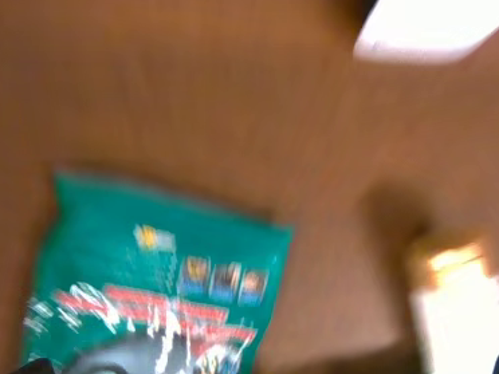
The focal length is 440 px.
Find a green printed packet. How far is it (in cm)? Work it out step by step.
Position in the image: (158, 268)
Edge pixels: (28, 309), (252, 360)
Span in the image = √((252 - 28)² + (360 - 309)²) = 230 px
Physical span ≈ 12.2 cm
Depth = focal length · physical span / span in the image = 440 · 12.2 / 230 = 23.3 cm
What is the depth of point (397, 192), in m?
0.28
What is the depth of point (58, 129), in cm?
23.4
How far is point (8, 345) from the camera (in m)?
0.24
